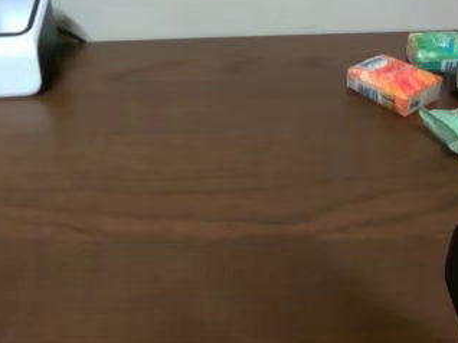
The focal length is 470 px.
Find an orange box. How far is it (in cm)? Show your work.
Location: (396, 84)
Edges: (352, 67), (432, 100)
Apparent size = √((432 − 352)² + (100 − 67)²) = 87 px
Physical size ≈ 7.8 cm
Distance = focal length × physical size / apparent size = 470 × 7.8 / 87 = 42.1 cm
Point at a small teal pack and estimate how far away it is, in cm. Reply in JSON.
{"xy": [438, 51], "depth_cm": 47.4}
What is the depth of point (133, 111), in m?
0.470
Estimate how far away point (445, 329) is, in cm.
25.6
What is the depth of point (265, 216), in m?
0.337
